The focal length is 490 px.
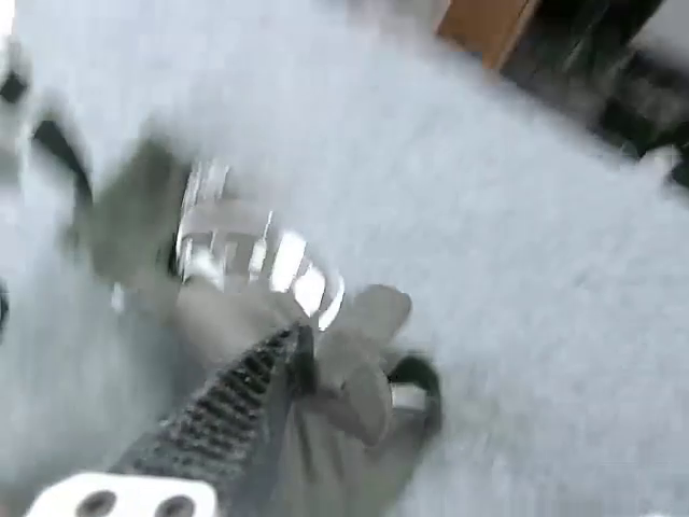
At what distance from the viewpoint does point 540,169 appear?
0.489 m

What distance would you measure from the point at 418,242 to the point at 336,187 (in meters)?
0.091

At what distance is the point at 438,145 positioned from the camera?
49.1 centimetres

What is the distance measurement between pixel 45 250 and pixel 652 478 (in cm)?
50.0

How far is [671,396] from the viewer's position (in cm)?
39.9

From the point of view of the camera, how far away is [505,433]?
0.368 m

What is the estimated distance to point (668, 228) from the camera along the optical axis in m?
0.470

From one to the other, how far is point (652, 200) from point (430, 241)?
0.234 metres

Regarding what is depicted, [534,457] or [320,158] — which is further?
[320,158]

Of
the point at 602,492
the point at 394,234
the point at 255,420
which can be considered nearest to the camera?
the point at 255,420

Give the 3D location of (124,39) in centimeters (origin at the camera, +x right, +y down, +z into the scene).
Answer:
(-22.0, -21.9, 50.5)

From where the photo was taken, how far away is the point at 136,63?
0.493m

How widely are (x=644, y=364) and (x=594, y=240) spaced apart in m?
0.117

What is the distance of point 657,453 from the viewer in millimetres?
374

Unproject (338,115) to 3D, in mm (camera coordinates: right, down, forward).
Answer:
(0, -137, 492)

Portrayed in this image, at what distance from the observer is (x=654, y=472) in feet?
1.197

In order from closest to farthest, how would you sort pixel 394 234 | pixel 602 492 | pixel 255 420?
pixel 255 420 → pixel 602 492 → pixel 394 234

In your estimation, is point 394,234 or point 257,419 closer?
point 257,419

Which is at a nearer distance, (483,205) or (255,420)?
(255,420)

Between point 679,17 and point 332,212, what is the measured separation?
1.061m

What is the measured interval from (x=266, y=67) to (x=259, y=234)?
0.199 m

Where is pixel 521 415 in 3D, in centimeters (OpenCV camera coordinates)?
(14.1, 12.6, 37.9)

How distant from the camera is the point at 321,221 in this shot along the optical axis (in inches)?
17.25
